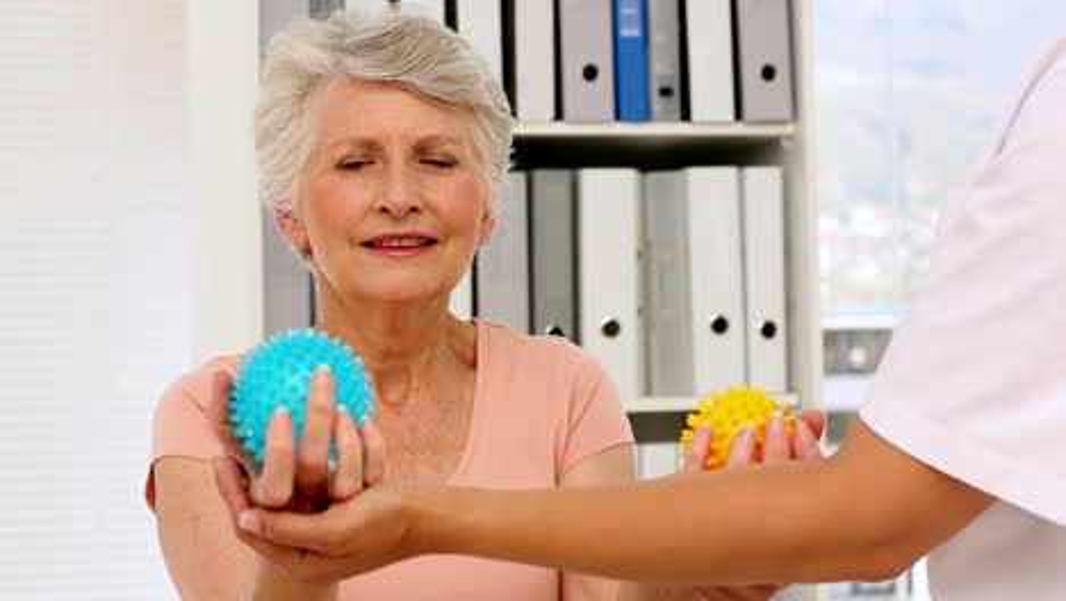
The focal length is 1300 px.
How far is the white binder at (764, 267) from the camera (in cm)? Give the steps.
Endpoints: (761, 167), (767, 391)
Real size ≈ 39.2 cm
Size in the image = √((767 − 761)² + (391 − 167)²) = 224 px
Distance from the camera = focal length × real size ÷ size in the image = 1300 × 39.2 ÷ 224 = 227.5 cm
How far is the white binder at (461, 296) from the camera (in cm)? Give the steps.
Endpoints: (468, 267), (467, 320)
Real size ≈ 9.0 cm
Size in the image = √((468 − 467)² + (320 − 267)²) = 53 px
Distance from the camera = focal length × real size ÷ size in the image = 1300 × 9.0 ÷ 53 = 220.8 cm
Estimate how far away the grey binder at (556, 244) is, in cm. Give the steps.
Endpoints: (552, 170), (554, 334)
Real size ≈ 28.3 cm
Size in the image = √((554 − 552)² + (334 − 170)²) = 164 px
Distance from the camera = focal length × real size ÷ size in the image = 1300 × 28.3 ÷ 164 = 224.3 cm
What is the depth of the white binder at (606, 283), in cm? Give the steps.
Endpoints: (621, 169), (625, 400)
Real size ≈ 39.7 cm
Size in the image = √((625 − 621)² + (400 − 169)²) = 231 px
Distance from the camera = focal length × real size ÷ size in the image = 1300 × 39.7 ÷ 231 = 223.4 cm
